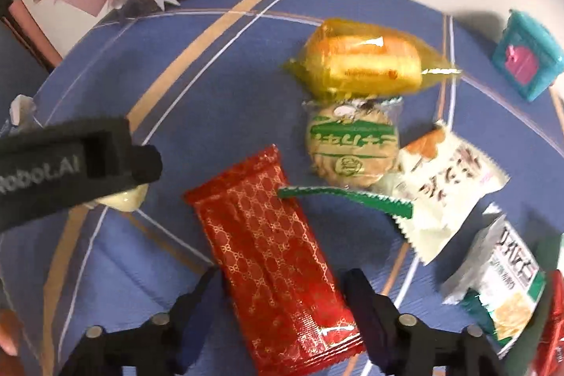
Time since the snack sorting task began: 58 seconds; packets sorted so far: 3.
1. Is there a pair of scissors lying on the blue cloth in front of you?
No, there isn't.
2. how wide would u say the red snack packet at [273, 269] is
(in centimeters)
5.0
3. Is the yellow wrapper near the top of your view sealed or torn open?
It looks sealed.
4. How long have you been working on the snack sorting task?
I have been working on it for 58 seconds.
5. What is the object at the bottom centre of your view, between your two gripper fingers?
A shiny red patterned packet.
